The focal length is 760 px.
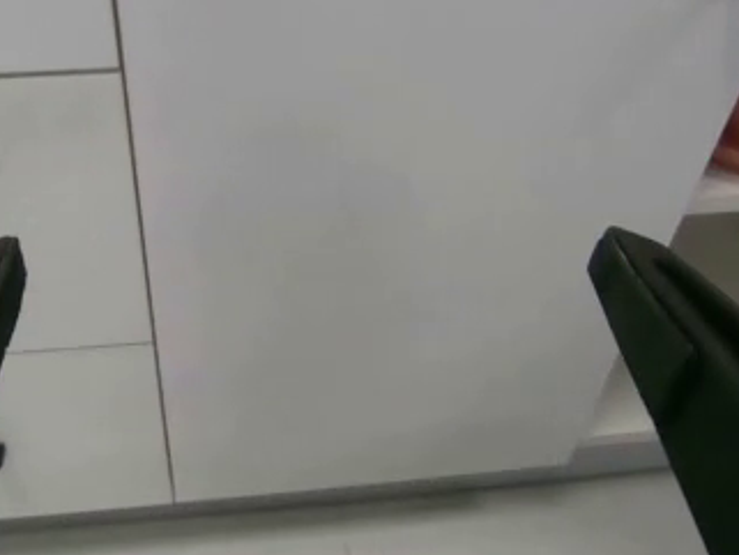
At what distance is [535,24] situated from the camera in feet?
1.453

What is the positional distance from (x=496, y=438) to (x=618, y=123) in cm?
30.9

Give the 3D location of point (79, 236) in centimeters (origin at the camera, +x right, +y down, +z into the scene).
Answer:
(-18.3, -2.6, 45.8)

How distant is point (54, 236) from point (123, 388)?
14.6 cm

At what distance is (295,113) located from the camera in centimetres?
44.1

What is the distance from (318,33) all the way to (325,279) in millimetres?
175

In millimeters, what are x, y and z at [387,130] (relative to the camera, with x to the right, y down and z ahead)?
(10, -88, 463)

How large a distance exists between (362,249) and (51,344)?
0.749 ft

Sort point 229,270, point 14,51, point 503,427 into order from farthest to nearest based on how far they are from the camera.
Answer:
1. point 503,427
2. point 229,270
3. point 14,51

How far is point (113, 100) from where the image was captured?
0.409m

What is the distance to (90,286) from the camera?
19.08 inches

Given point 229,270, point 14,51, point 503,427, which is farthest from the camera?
point 503,427

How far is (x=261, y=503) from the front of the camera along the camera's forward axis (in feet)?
2.507

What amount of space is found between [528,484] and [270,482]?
323 mm

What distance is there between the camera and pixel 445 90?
0.457 metres

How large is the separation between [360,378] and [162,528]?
0.305 meters

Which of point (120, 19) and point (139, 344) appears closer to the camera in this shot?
point (120, 19)

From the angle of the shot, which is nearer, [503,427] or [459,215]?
[459,215]

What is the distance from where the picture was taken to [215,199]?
0.465 metres

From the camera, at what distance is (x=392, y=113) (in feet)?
1.500

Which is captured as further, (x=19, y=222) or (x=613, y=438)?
(x=613, y=438)

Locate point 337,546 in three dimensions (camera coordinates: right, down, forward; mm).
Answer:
(-33, 274, 761)

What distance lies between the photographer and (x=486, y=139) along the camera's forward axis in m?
0.485
